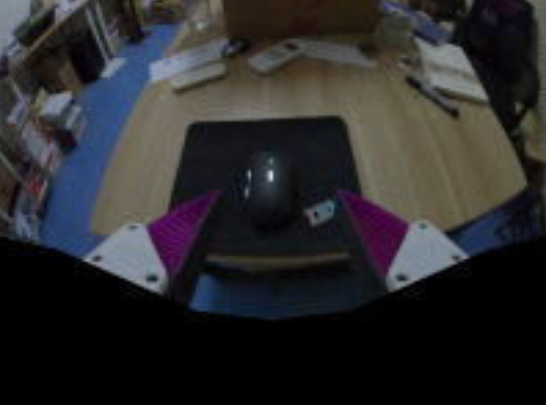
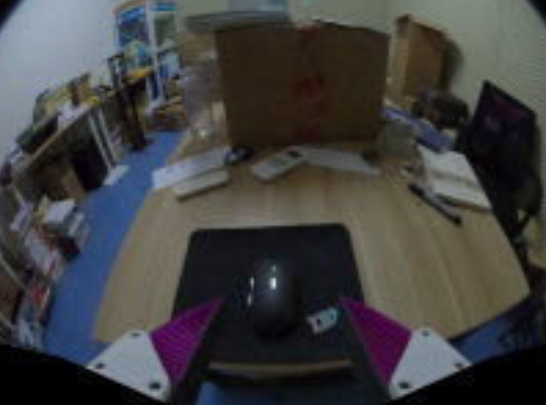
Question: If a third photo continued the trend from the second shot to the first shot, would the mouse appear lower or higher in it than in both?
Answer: higher

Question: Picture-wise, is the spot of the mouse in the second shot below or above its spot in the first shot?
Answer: below

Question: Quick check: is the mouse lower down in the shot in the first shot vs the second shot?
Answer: no

